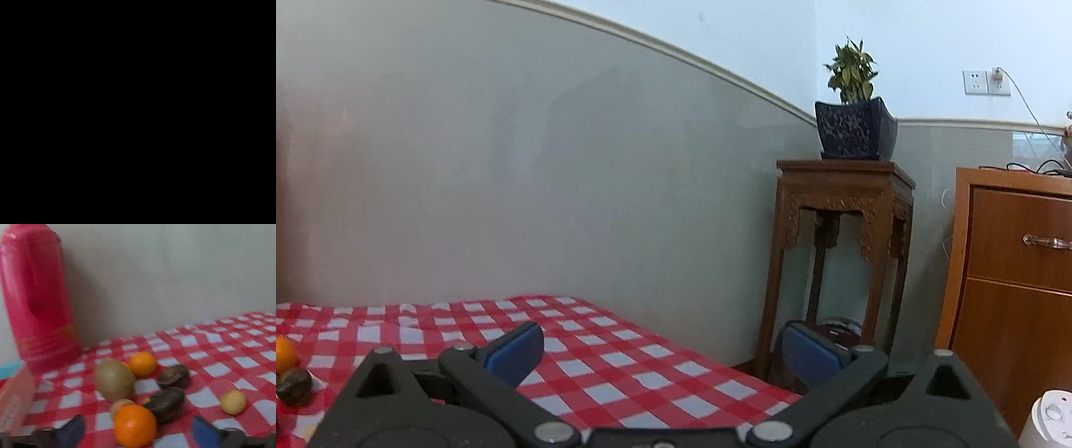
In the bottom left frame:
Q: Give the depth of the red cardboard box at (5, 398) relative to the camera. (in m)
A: About 0.204 m from the camera.
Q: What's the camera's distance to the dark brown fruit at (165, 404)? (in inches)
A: Somewhere near 7.4 in.
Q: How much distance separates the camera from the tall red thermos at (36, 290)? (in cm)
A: I'd estimate 35.8 cm.
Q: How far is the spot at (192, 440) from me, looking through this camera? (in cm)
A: The spot at (192, 440) sits about 17.0 cm away.
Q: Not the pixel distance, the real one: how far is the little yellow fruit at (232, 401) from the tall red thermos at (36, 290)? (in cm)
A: My estimate is 36.2 cm.
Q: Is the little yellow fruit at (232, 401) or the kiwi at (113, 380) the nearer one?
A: The little yellow fruit is the nearer one.
